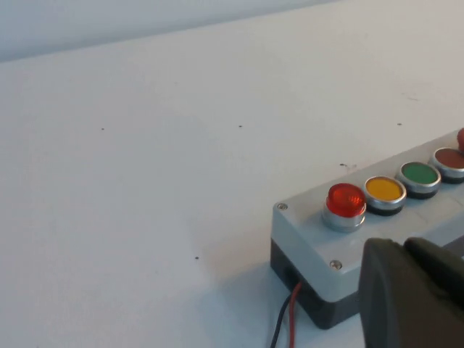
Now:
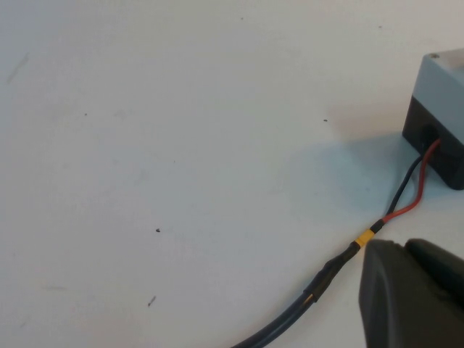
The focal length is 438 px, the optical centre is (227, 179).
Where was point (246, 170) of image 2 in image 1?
[119, 341]
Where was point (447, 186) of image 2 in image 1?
[315, 326]
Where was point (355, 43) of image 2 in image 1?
[220, 151]
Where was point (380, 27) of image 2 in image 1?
[241, 127]
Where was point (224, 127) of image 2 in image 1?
[92, 284]
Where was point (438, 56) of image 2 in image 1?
[286, 205]
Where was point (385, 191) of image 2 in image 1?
[260, 342]
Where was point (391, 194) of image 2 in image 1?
[265, 346]
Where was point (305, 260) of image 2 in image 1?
out of view
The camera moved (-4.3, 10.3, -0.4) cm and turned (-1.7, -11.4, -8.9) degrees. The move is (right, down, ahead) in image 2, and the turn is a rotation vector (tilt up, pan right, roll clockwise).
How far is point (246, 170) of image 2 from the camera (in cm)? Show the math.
In image 1: (119, 341)
Lens distortion: small
Corrected for the turn = (119, 341) rotated by (1.7, 11.4, 8.9) degrees = (187, 310)
Disparity in y = 310 - 170 = 140 px
Pixels from centre = 310 - 179 = 131 px
Depth = (focal length × move down - pixels from centre × move ahead) / disparity = (438 × 10.3 - 131 × (-0.4)) / 140 = (4511.4 - (-52.4)) / 140 = 4563.8 / 140 = 32.6 cm
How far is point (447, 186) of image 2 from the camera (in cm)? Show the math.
In image 1: (315, 326)
Lens distortion: small
Corrected for the turn = (315, 326) rotated by (1.7, 11.4, 8.9) degrees = (384, 339)
Disparity in y = 339 - 186 = 153 px
Pixels from centre = 339 - 179 = 160 px
Depth = (focal length × move down - pixels from centre × move ahead) / disparity = (438 × 10.3 - 160 × (-0.4)) / 153 = (4511.4 - (-64)) / 153 = 4575.4 / 153 = 29.9 cm
